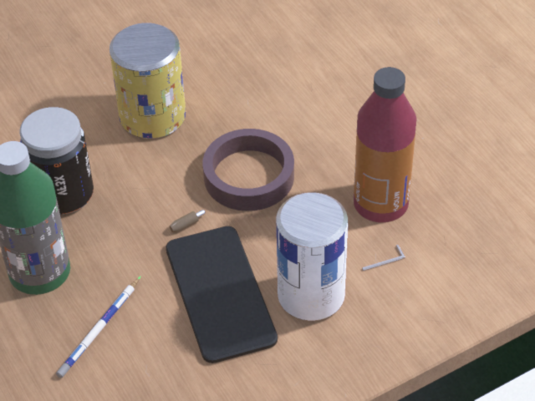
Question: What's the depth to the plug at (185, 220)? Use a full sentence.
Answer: The plug at (185, 220) is at a depth of 4.5 feet.

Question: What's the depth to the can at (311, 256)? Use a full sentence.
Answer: The can at (311, 256) is at a depth of 4.0 feet.

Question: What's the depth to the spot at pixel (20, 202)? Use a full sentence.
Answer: The spot at pixel (20, 202) is at a depth of 4.0 feet.

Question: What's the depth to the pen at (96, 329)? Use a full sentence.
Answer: The pen at (96, 329) is at a depth of 4.2 feet.

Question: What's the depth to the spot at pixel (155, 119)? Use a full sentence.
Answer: The spot at pixel (155, 119) is at a depth of 4.7 feet.

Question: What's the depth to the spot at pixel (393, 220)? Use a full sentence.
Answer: The spot at pixel (393, 220) is at a depth of 4.5 feet.

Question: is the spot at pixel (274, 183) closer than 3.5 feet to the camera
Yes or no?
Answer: no

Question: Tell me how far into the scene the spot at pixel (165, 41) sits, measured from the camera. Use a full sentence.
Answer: The spot at pixel (165, 41) is at a depth of 4.6 feet.

